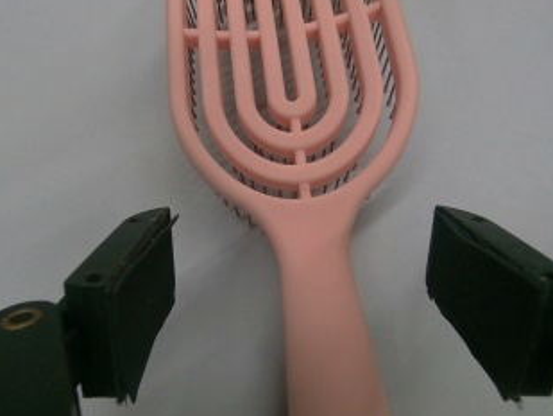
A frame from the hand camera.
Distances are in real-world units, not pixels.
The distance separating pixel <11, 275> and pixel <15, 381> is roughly 92mm.
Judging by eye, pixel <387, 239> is 135mm from the camera.
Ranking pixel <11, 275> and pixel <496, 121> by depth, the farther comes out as pixel <496, 121>.
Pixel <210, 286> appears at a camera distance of 127mm.
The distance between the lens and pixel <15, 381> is 50mm.
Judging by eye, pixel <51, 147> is 143mm from the camera.
